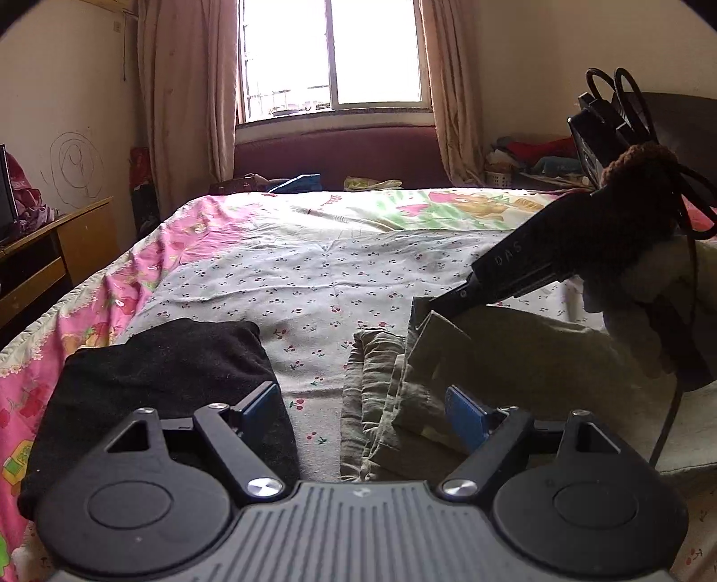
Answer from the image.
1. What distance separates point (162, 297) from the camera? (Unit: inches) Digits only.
17.2
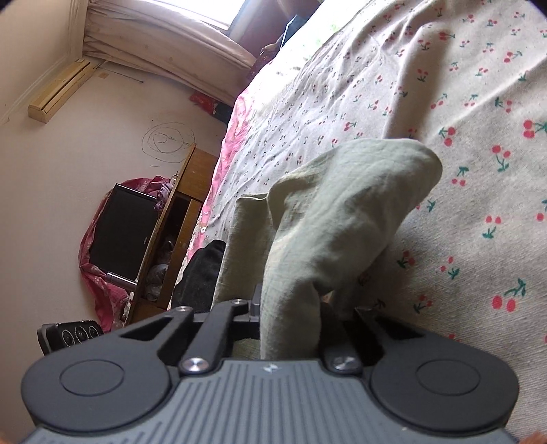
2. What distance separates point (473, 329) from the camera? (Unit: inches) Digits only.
3.3
